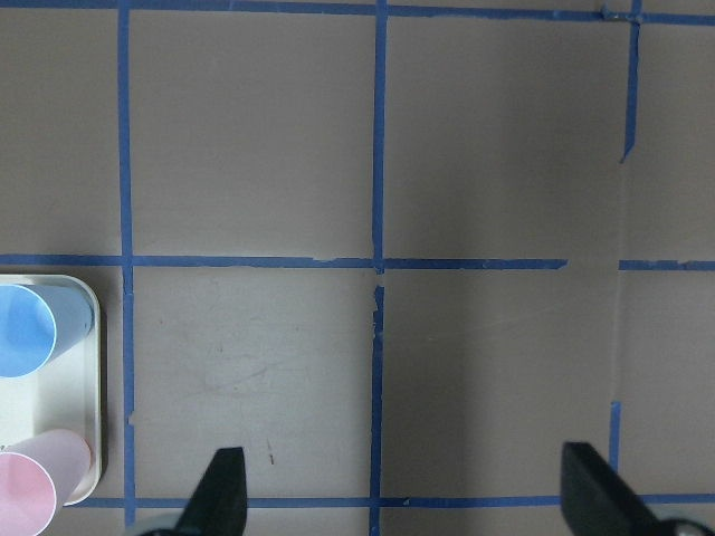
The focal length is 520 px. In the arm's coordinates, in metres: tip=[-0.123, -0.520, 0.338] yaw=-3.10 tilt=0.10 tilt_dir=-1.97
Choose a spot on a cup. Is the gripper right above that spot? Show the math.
Cup: pixel (56, 329)
Where the gripper would land: (361, 321)
Offset right in the image ≈ -0.246 m
Offset up in the image ≈ 0.009 m
Image right, in the arm's axes = (cos(yaw), sin(yaw)) = (cos(-3.10), sin(-3.10)) = (-0.999, -0.042)
Image up, in the arm's axes = (-sin(yaw), cos(yaw)) = (0.042, -0.999)
Move = offset right * image right + offset up * image up = -0.246 * (-0.999, -0.042) + 0.009 * (0.042, -0.999) = (0.246, 0.001) m
Goal = tip + move = (-0.123, -0.520) + (0.246, 0.001) = (0.123, -0.519) m
Length of the move = sqrt(0.246^2 + 0.001^2) = 0.246 m
Lined up (within 0.02 m)? 0.246 >= 0.02, so no
